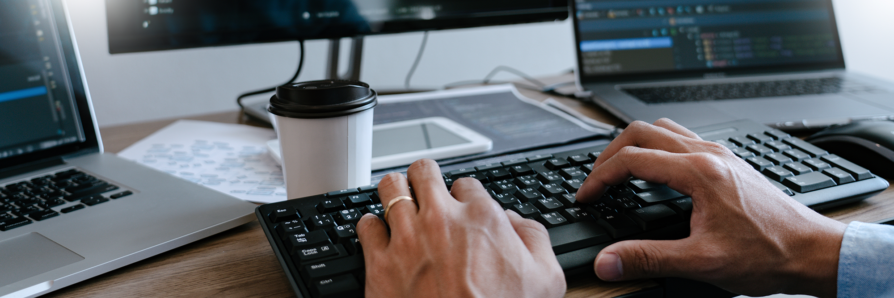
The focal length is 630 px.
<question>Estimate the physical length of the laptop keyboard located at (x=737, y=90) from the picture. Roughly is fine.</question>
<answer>I'd guess 32 cm.</answer>
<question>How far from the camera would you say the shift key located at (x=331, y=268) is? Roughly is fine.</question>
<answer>Somewhere near 40 cm.</answer>
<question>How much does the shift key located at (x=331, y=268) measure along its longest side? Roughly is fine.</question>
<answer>Roughly 4 cm.</answer>
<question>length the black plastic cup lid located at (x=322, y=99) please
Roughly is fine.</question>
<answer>Roughly 8 cm.</answer>
